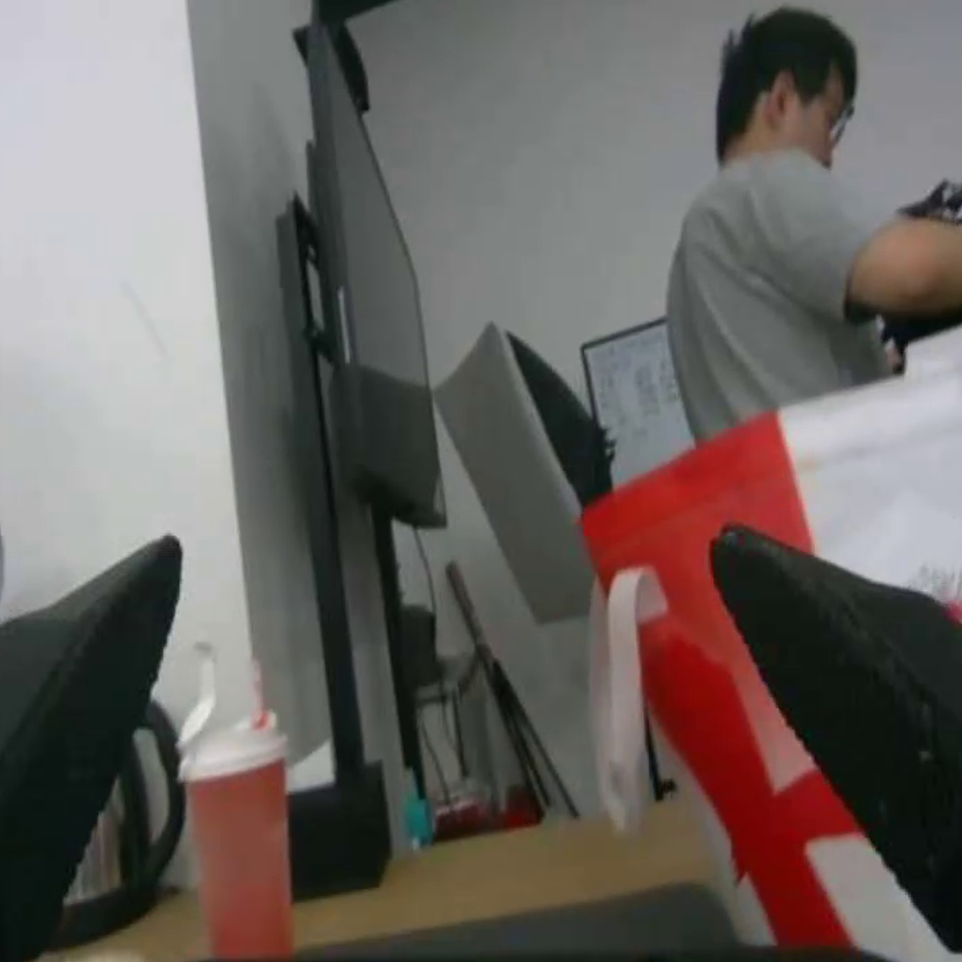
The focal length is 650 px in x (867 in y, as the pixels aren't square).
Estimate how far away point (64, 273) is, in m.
1.083
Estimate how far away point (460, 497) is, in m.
3.249
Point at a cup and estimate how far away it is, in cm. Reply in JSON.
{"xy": [235, 769], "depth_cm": 49.6}
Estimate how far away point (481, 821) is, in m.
1.441
